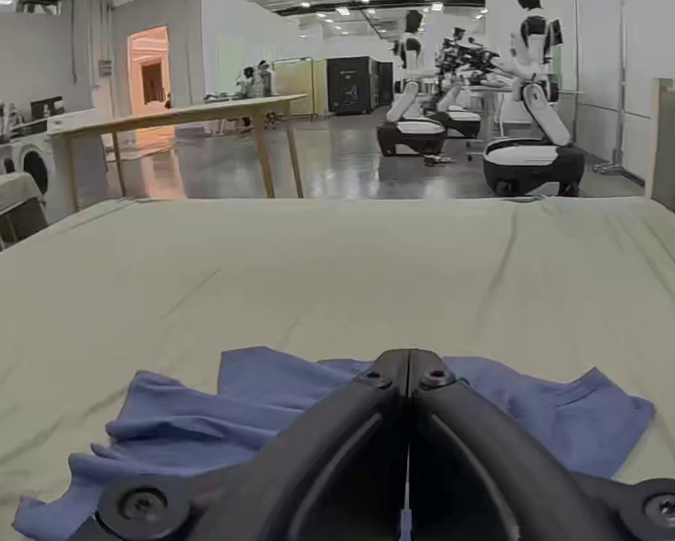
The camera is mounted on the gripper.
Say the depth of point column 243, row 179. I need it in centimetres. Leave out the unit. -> 379.7
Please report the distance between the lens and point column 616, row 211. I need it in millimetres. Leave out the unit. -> 807
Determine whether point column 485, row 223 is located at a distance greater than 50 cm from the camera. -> yes
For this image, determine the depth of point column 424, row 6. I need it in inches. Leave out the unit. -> 260.4
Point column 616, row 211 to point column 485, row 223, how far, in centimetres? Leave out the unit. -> 39.0
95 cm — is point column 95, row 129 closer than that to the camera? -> no
